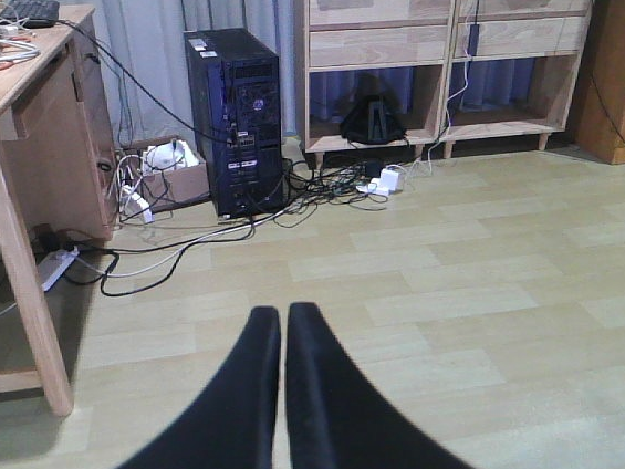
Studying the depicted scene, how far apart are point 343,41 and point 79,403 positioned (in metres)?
1.539

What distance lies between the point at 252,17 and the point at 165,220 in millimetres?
968

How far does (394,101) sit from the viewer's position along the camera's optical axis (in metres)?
2.564

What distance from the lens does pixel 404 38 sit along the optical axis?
2127mm

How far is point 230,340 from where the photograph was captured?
146.7 cm

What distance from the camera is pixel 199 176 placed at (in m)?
2.087

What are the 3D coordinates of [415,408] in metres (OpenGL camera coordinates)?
(0.229, -0.391, -1.278)

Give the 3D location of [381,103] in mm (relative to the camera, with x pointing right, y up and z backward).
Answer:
(289, 553, -2314)

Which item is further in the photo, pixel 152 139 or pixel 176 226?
pixel 152 139

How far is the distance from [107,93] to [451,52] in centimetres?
141.1

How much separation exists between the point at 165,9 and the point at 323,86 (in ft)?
2.532

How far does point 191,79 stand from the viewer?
2083 mm

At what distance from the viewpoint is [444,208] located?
2101 millimetres

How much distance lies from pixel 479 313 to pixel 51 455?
1116 mm

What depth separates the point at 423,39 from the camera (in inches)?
84.48

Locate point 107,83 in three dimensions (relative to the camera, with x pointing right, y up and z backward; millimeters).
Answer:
(-846, 624, -2214)

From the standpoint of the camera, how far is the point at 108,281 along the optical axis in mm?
1694

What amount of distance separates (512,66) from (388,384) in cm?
192.4

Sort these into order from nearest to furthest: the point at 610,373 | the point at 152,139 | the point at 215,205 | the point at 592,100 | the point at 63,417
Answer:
the point at 63,417 → the point at 610,373 → the point at 215,205 → the point at 152,139 → the point at 592,100

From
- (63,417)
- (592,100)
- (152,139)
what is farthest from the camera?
(592,100)

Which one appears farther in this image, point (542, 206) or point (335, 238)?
point (542, 206)

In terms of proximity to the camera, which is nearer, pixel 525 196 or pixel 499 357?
pixel 499 357

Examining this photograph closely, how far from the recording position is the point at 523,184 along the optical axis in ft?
7.442
